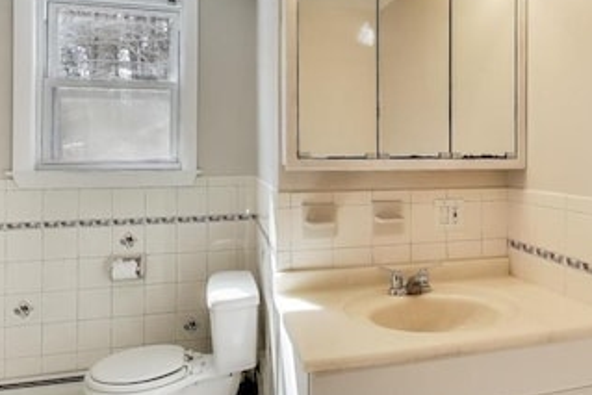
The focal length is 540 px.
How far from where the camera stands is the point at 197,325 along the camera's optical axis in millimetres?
2816

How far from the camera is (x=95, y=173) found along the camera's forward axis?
8.84ft

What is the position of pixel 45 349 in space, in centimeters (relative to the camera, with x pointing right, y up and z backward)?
(-114, -71, -274)

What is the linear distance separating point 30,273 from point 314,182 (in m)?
1.57

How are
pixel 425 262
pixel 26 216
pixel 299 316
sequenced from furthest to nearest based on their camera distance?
pixel 26 216, pixel 425 262, pixel 299 316

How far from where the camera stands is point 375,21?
1.81 meters

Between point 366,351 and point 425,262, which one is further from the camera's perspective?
point 425,262

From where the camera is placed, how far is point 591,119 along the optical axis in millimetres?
1510

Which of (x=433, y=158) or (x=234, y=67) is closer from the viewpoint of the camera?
(x=433, y=158)

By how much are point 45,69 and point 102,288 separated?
1061 mm

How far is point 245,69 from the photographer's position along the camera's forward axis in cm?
281

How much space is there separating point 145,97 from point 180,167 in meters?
0.38

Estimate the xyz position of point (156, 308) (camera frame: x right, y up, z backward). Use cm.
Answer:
(-66, -55, -279)

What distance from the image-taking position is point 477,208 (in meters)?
1.97

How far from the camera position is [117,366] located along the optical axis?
7.63 feet

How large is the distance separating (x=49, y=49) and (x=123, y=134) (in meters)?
0.50

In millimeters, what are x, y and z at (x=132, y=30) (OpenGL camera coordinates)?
(-780, 826, -2790)

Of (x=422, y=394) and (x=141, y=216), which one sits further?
(x=141, y=216)

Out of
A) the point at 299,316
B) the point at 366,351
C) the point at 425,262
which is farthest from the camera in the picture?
the point at 425,262

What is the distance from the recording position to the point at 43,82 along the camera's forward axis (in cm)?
269

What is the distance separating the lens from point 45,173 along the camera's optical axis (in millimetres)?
2658

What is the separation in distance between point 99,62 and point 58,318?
4.04 ft

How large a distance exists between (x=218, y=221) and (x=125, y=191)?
0.46m
